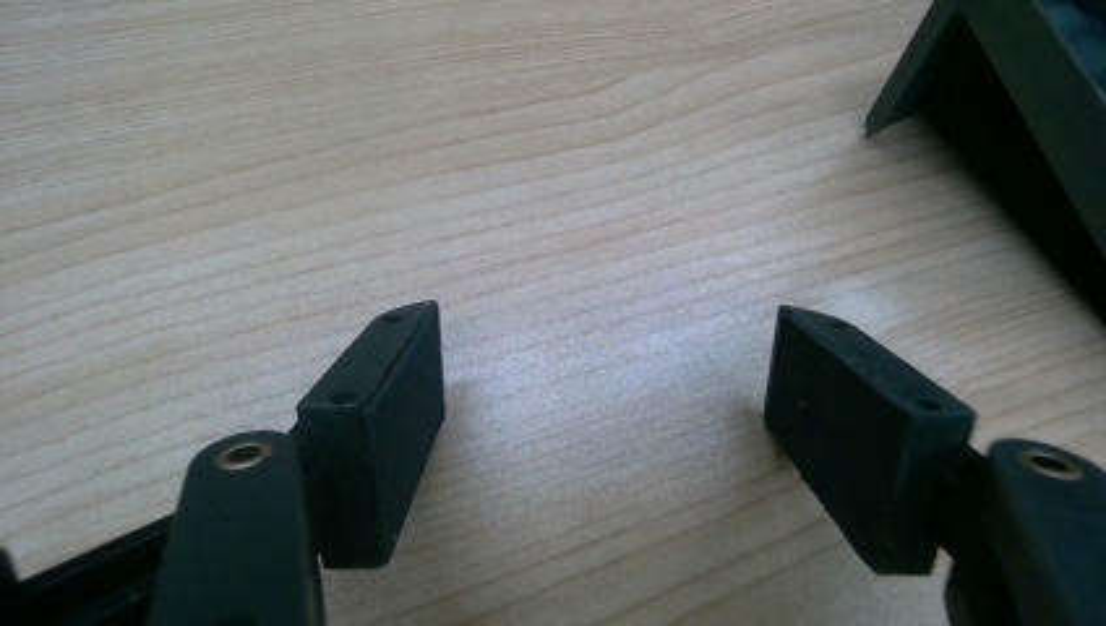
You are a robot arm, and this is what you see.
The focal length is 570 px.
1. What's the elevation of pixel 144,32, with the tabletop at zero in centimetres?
0.0
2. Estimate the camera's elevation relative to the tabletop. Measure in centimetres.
10.5
